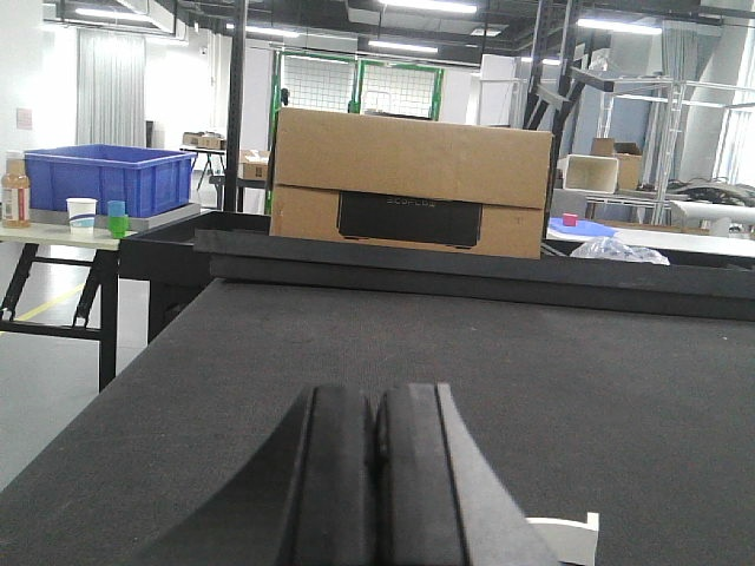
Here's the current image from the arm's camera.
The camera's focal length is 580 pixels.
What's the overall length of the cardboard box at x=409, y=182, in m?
0.455 meters
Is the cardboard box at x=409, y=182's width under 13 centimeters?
no
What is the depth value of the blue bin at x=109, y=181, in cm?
143.7 centimeters
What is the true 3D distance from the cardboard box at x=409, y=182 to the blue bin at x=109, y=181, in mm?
854 millimeters
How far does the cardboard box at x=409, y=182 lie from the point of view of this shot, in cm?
95.2 centimeters
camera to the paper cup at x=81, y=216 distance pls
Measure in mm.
1373 millimeters
